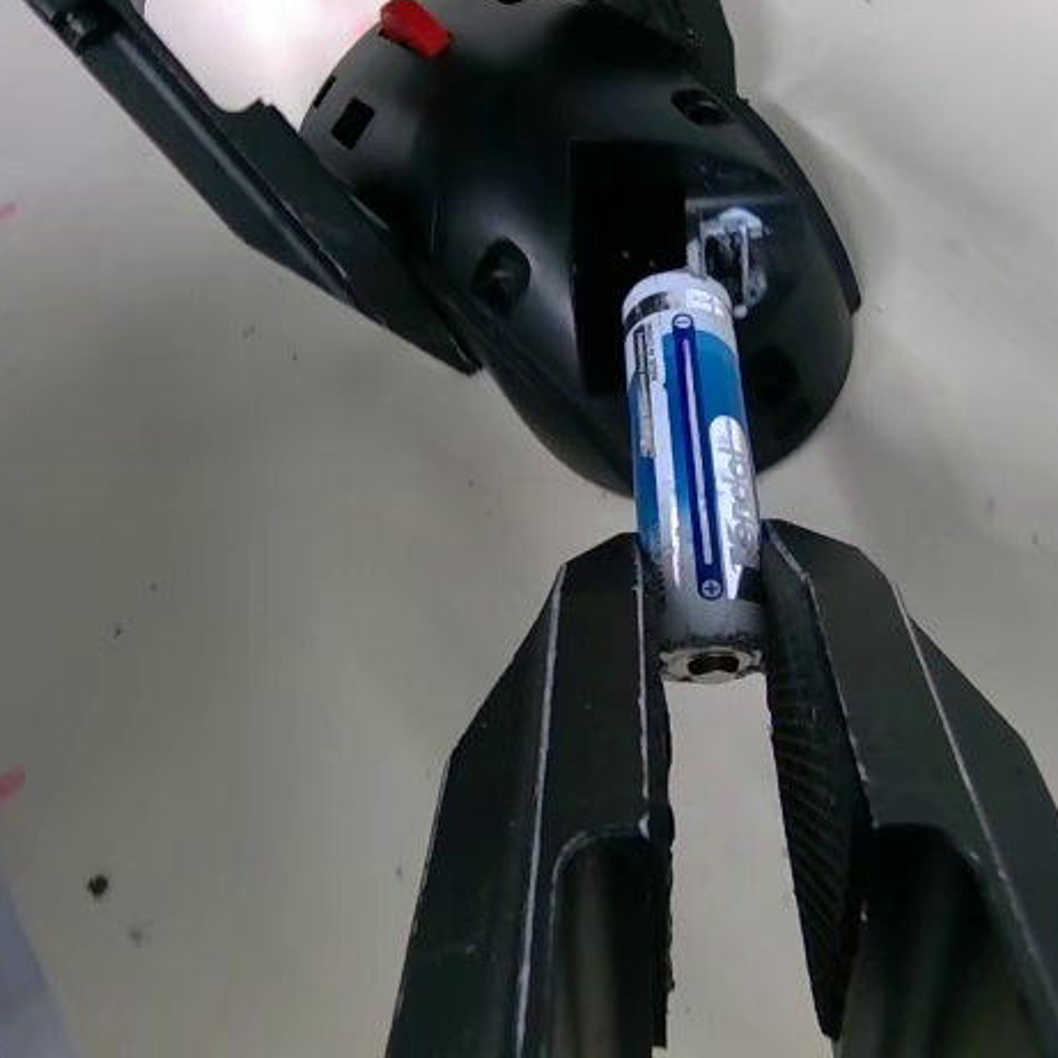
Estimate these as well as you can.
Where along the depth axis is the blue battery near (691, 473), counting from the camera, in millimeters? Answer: 97 millimeters
